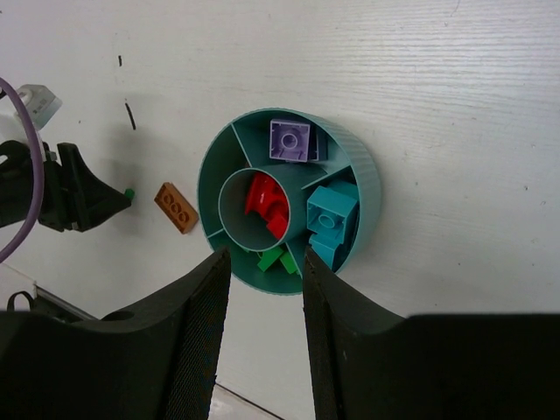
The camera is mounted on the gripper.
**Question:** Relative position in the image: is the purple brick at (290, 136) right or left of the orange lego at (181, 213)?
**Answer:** Right.

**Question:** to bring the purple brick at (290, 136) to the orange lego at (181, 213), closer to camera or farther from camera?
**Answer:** Farther.

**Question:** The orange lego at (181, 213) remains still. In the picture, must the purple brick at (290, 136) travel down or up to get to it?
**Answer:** Down.

